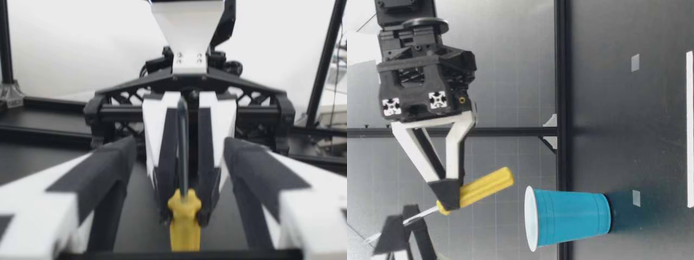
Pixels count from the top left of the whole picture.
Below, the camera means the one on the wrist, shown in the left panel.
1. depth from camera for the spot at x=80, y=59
0.879 m or so.
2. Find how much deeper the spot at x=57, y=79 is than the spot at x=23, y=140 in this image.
The spot at x=57, y=79 sits 0.212 m further back.
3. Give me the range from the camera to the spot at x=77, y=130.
0.730 m, roughly.
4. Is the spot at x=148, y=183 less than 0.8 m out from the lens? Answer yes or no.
yes
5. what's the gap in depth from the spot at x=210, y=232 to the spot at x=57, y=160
Close to 0.132 m.
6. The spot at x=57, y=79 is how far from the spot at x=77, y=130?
The distance is about 0.223 m.
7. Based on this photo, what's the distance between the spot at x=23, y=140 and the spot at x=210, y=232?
~0.413 m
